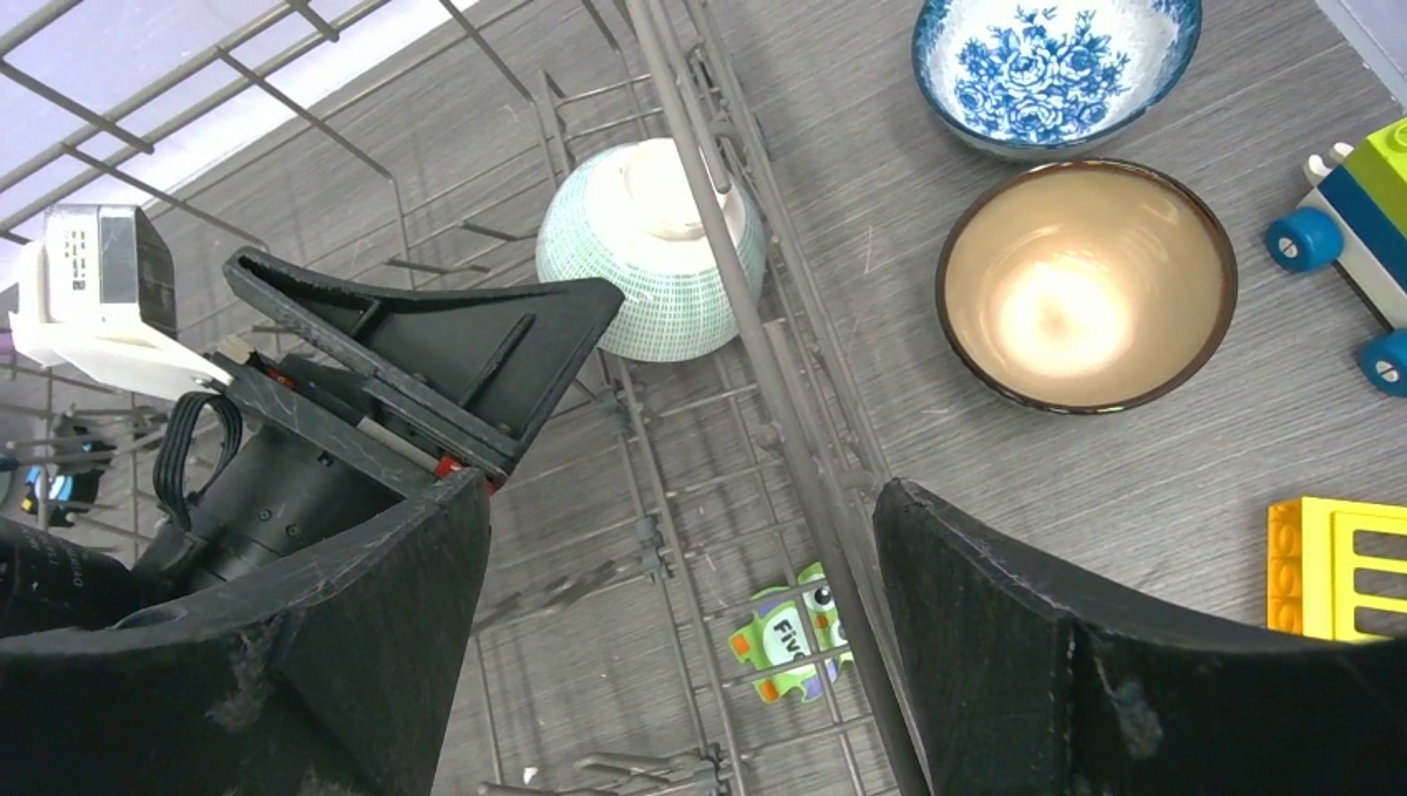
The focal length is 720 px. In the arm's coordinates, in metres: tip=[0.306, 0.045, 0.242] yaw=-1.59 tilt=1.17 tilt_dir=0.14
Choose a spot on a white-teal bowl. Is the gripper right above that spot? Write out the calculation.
White-teal bowl: pixel (623, 231)
Where the gripper would land: (843, 558)
Gap right in the picture ≈ -0.065 m
Gap up in the picture ≈ 0.128 m
Picture right, in the arm's axes = (cos(yaw), sin(yaw)) = (cos(-1.59), sin(-1.59)) = (-0.019, -1.000)
Picture up, in the arm's axes = (-sin(yaw), cos(yaw)) = (1.000, -0.019)
Move = gap right * picture right + gap up * picture up = -0.065 * (-0.019, -1.000) + 0.128 * (1.000, -0.019) = (0.129, 0.063) m
Goal = tip + move = (0.306, 0.045) + (0.129, 0.063) = (0.435, 0.108) m
Distance to move = sqrt(0.129^2 + 0.063^2) = 0.144 m
Lined up (within 0.02 m)? 0.144 >= 0.02, so no
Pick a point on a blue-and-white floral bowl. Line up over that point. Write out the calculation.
Blue-and-white floral bowl: pixel (1042, 73)
Where the gripper would land: (843, 558)
Gap right in the picture ≈ 0.118 m
Gap up in the picture ≈ 0.239 m
Picture right, in the arm's axes = (cos(yaw), sin(yaw)) = (cos(-1.59), sin(-1.59)) = (-0.019, -1.000)
Picture up, in the arm's axes = (-sin(yaw), cos(yaw)) = (1.000, -0.019)
Move = gap right * picture right + gap up * picture up = 0.118 * (-0.019, -1.000) + 0.239 * (1.000, -0.019) = (0.237, -0.123) m
Goal = tip + move = (0.306, 0.045) + (0.237, -0.123) = (0.543, -0.078) m
Distance to move = sqrt(0.237^2 + (-0.123)^2) = 0.267 m
Lined up already (within 0.02 m)? 0.267 >= 0.02, so no
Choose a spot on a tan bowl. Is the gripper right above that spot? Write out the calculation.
Tan bowl: pixel (1087, 266)
Where the gripper would land: (843, 558)
Gap right in the picture ≈ 0.124 m
Gap up in the picture ≈ 0.128 m
Picture right, in the arm's axes = (cos(yaw), sin(yaw)) = (cos(-1.59), sin(-1.59)) = (-0.019, -1.000)
Picture up, in the arm's axes = (-sin(yaw), cos(yaw)) = (1.000, -0.019)
Move = gap right * picture right + gap up * picture up = 0.124 * (-0.019, -1.000) + 0.128 * (1.000, -0.019) = (0.126, -0.126) m
Goal = tip + move = (0.306, 0.045) + (0.126, -0.126) = (0.432, -0.081) m
Distance to move = sqrt(0.126^2 + (-0.126)^2) = 0.178 m
Lined up (within 0.02 m)? 0.178 >= 0.02, so no
